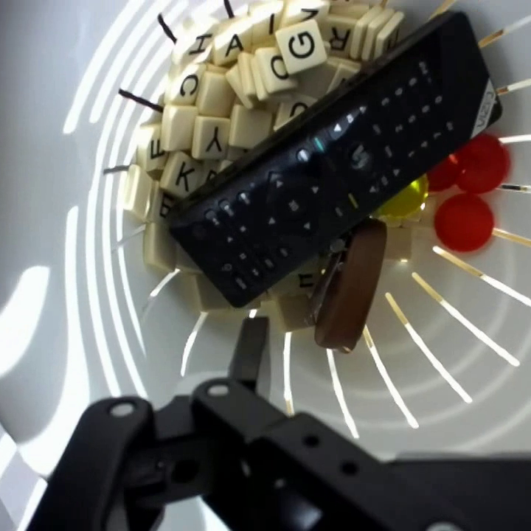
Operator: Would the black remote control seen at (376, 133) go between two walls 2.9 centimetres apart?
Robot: no
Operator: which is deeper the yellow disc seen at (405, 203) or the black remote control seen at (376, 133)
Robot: the yellow disc
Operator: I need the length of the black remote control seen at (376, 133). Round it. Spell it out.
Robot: sixteen centimetres
